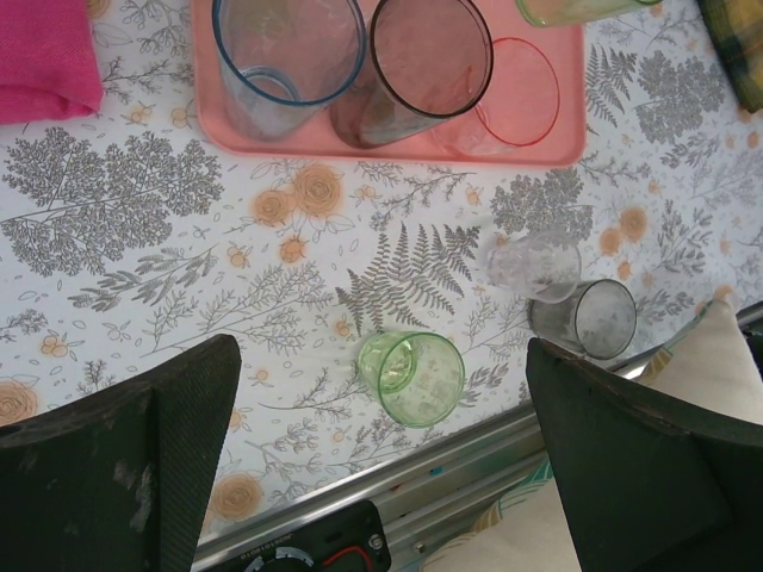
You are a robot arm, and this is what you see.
A tight bounding box around the blue-rimmed tumbler seen at <286, 53> must grow to also include the smoky tumbler seen at <423, 60>. Which side edge has to be pushed outward, the right or left one? Format: JSON

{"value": "right"}

If the image is given a quarter turn clockwise, would the blue-rimmed tumbler seen at <286, 53> end up below or above the smoky tumbler seen at <423, 60>? Format: JSON

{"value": "above"}

